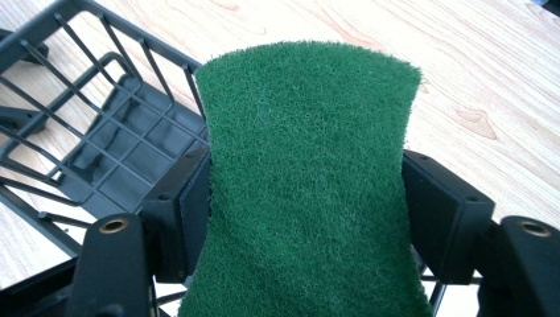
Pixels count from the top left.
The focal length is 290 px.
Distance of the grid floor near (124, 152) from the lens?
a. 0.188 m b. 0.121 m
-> a.
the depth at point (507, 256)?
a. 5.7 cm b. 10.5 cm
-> a.
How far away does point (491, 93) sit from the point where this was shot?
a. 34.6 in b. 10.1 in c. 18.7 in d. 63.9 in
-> b.
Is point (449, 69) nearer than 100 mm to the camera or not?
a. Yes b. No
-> b.
